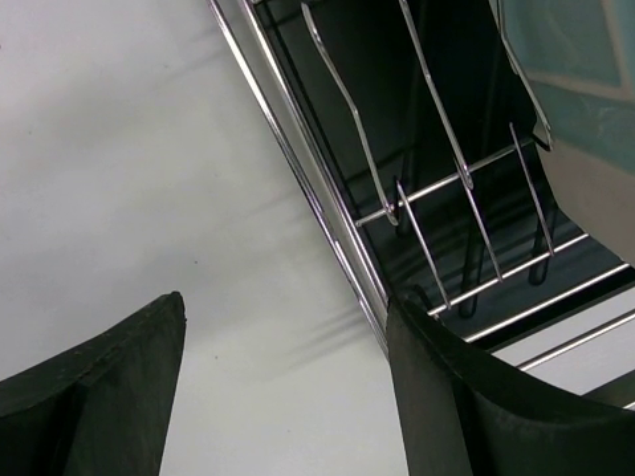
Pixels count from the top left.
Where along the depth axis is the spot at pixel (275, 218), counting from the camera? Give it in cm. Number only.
30.0
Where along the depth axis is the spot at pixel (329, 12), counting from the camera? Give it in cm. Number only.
24.8
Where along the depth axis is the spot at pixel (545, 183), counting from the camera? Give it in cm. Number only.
28.5
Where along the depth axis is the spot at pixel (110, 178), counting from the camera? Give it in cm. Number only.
28.0
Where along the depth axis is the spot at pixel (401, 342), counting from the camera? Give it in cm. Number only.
13.1
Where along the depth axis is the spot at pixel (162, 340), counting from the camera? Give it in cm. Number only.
12.7
